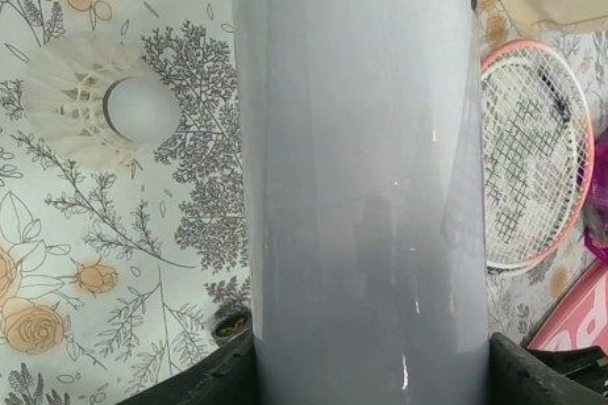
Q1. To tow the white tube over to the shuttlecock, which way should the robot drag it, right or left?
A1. Left

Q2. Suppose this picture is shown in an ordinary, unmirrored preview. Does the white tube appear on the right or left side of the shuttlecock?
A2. Right

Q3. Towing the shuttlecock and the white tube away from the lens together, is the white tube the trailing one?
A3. Yes

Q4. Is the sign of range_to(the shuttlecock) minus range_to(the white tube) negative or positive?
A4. Positive

